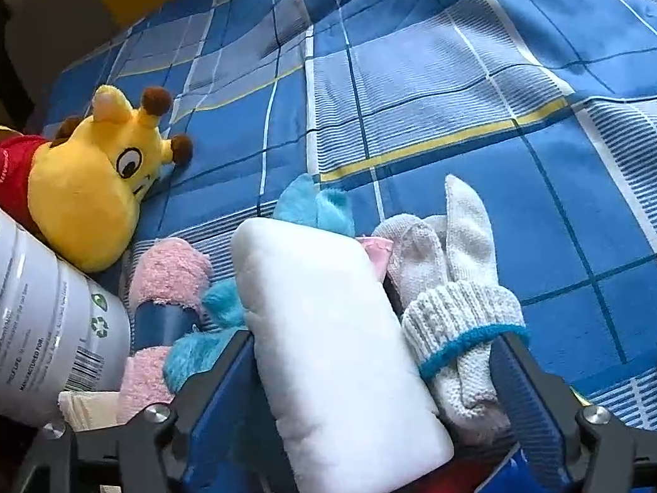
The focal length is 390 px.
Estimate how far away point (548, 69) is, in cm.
23.4
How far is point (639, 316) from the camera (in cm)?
14.2
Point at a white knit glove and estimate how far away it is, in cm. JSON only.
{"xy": [455, 303], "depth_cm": 12.9}
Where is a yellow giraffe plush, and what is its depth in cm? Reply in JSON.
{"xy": [75, 190], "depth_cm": 19.7}
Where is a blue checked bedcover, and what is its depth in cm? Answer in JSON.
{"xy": [615, 108], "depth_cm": 19.5}
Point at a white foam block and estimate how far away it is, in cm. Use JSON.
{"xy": [350, 402], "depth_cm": 9.7}
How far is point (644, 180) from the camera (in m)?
0.17
